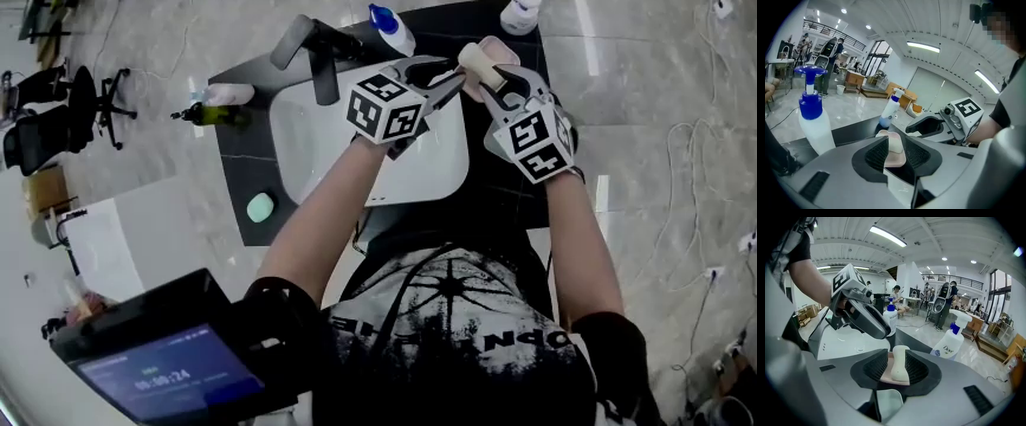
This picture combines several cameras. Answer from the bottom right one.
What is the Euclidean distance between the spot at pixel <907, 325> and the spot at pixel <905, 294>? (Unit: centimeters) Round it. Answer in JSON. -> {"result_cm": 174}
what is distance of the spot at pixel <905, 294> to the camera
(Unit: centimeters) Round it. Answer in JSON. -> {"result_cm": 297}
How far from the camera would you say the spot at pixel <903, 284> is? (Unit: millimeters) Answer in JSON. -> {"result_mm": 3080}
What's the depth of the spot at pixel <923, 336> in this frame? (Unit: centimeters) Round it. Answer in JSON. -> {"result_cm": 150}
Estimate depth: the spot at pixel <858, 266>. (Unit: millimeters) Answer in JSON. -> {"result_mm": 2794}
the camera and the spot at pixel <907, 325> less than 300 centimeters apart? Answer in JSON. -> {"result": true}
